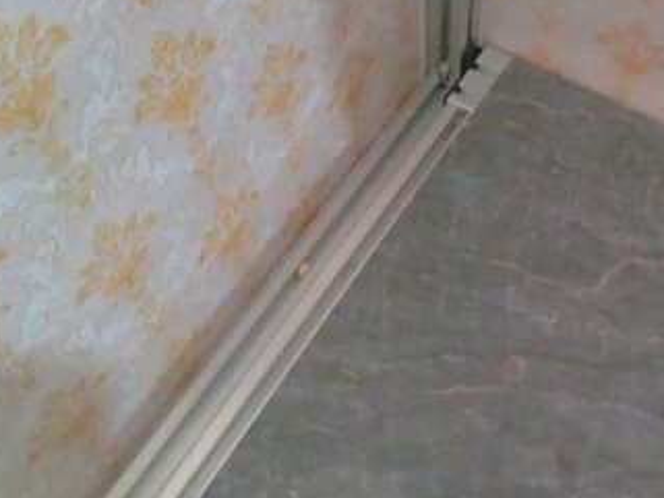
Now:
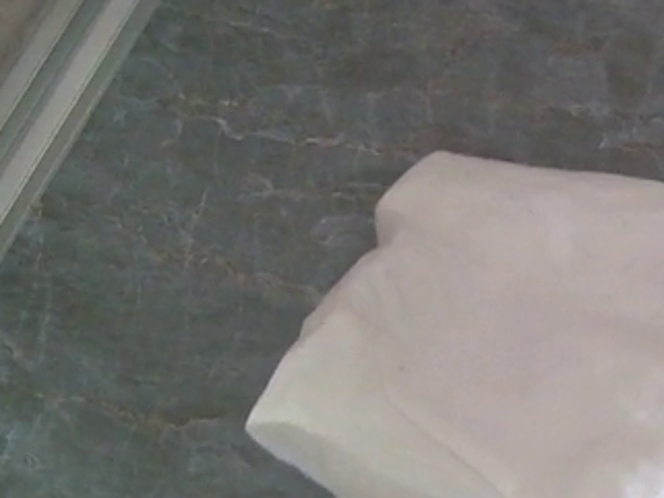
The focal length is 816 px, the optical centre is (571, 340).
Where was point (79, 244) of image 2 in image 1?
out of view
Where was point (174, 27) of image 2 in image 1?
[267, 429]
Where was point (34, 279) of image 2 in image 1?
out of view
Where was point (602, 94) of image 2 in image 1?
[553, 472]
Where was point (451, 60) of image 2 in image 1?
[451, 450]
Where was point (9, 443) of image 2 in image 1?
out of view
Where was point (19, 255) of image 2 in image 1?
out of view
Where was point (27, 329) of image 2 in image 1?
out of view
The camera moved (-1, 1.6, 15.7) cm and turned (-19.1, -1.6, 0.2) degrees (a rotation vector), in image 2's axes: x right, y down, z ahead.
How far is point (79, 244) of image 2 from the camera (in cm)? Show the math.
Match in image 1: out of view, so can't triangulate
Depth ≈ 29.9 cm
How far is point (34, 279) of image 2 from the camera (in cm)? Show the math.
Match in image 1: out of view, so can't triangulate
Depth ≈ 29.6 cm
